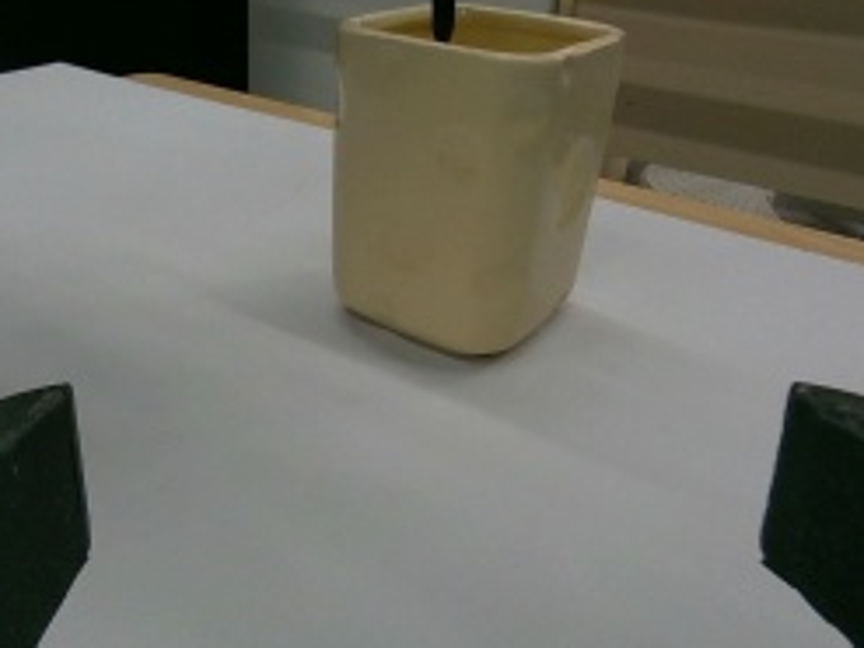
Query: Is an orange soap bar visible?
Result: no
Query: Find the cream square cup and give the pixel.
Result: column 473, row 169
